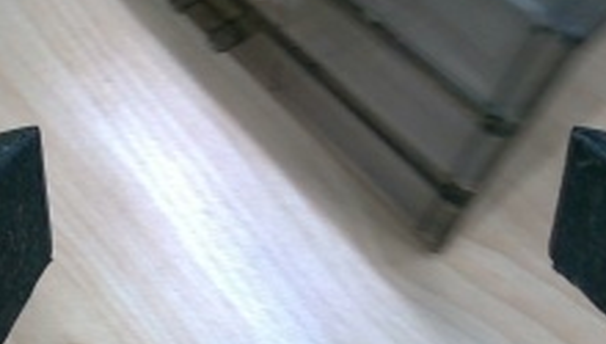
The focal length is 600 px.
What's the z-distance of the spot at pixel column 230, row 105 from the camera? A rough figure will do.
0.22 m

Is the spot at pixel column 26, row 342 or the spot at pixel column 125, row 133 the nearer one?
the spot at pixel column 26, row 342

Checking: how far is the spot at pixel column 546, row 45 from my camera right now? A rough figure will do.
0.11 m

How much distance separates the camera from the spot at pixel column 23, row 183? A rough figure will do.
0.09 m

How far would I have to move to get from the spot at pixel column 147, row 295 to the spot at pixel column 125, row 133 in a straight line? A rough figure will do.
0.06 m

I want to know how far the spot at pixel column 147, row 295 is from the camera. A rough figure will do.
0.19 m

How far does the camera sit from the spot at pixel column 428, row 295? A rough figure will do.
0.19 m

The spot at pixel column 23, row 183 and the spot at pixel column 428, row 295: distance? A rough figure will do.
0.14 m

